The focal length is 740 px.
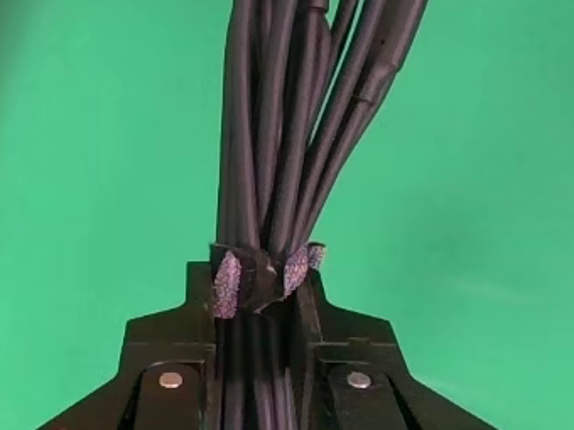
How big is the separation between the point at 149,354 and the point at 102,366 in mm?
190

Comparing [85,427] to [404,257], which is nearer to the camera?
[85,427]

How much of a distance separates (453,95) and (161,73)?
0.113m

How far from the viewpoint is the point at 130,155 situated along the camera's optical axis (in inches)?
11.74

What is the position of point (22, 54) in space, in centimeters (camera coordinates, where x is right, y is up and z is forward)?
(-11.4, 6.9, 31.3)

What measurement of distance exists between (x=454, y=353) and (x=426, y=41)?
0.400ft

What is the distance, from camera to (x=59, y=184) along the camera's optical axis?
30.9cm

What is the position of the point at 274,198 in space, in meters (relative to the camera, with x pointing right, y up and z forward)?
(-0.003, 0.003, 0.149)

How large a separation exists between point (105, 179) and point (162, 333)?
0.587ft

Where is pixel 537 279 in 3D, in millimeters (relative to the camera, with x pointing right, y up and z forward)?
(93, -25, 285)

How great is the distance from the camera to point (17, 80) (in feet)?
1.032

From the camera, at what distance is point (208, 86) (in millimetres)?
289

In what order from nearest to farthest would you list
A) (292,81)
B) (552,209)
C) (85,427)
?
(85,427) < (292,81) < (552,209)

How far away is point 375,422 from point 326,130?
0.062 meters

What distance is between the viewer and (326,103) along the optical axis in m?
0.148

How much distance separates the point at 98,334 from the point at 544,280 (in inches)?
7.04

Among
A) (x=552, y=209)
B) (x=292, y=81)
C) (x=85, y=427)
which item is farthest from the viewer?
(x=552, y=209)

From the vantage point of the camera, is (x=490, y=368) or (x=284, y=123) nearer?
(x=284, y=123)

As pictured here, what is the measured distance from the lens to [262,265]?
146 mm

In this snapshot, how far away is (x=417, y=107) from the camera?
295 millimetres

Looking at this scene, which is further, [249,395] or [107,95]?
[107,95]

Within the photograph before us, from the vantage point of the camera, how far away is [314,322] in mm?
139

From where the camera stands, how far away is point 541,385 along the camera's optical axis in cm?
28.6
